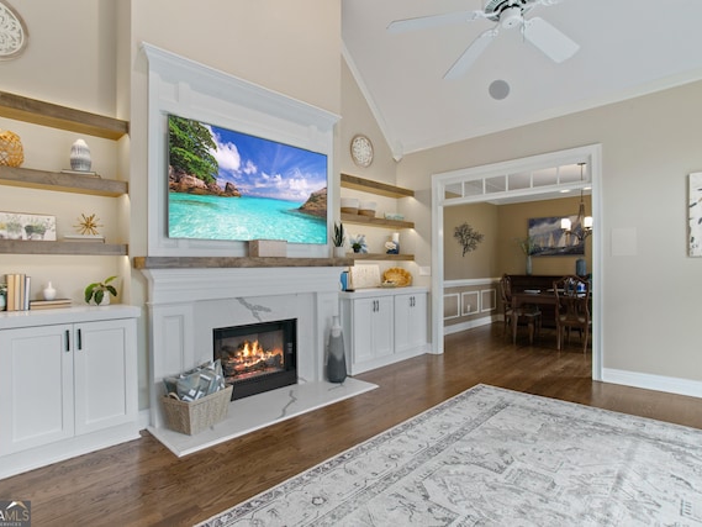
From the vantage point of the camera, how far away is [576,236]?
7.76m

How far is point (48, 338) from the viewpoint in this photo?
241cm

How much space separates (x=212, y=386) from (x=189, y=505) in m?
1.00

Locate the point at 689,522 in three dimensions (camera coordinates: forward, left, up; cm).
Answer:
(186, -161, -123)

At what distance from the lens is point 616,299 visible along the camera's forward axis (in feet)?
13.3

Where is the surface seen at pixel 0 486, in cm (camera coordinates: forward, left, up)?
(216, 198, -126)

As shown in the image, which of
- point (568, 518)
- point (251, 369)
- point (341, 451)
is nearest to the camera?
point (568, 518)

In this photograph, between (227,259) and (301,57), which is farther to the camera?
(301,57)

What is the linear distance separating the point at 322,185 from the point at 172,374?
90.3 inches

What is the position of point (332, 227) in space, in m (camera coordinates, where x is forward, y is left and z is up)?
(4.21, 0.20, 0.39)

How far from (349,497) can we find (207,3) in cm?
383

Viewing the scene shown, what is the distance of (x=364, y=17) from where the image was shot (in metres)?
4.51

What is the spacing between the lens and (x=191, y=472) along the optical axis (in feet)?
7.56

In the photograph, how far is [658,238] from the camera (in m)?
3.82

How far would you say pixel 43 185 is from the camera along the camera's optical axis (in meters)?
2.67

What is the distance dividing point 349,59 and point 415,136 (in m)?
1.35

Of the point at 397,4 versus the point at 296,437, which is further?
the point at 397,4

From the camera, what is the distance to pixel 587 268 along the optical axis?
7.74 meters

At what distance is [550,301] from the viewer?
18.8 ft

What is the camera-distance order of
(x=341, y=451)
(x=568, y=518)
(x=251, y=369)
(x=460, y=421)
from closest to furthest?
1. (x=568, y=518)
2. (x=341, y=451)
3. (x=460, y=421)
4. (x=251, y=369)

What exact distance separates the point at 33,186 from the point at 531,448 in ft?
12.7

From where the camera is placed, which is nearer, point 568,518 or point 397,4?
point 568,518

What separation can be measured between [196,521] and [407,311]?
3.64 m
